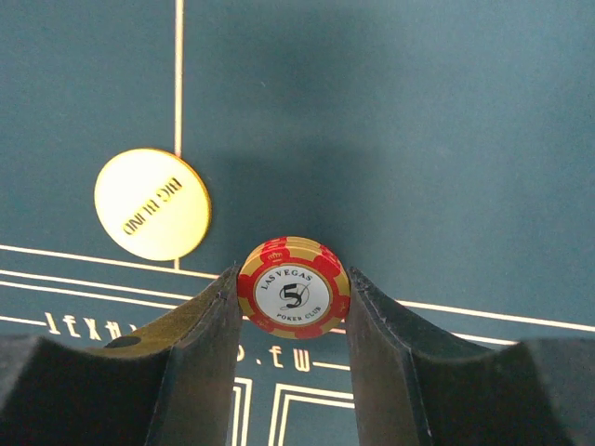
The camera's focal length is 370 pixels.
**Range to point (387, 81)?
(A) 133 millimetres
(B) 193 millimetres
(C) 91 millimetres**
(A) 133 millimetres

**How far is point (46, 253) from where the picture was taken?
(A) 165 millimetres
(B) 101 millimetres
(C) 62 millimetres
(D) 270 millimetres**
(A) 165 millimetres

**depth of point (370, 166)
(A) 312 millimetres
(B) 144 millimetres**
(B) 144 millimetres

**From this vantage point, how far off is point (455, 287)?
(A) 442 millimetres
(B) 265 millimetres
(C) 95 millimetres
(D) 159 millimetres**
(D) 159 millimetres

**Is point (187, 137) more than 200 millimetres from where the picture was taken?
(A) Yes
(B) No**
(B) No

